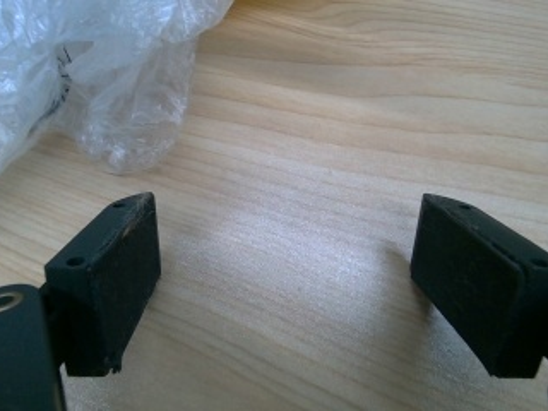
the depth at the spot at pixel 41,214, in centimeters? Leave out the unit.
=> 10.9
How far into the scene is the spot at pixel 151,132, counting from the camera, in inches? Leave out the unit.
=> 4.2
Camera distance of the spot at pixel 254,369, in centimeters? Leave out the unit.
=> 9.3
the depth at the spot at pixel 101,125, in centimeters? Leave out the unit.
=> 10.3
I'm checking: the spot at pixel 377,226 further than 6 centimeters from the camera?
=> Yep.
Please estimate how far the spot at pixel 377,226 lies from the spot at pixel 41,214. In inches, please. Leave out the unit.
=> 4.0
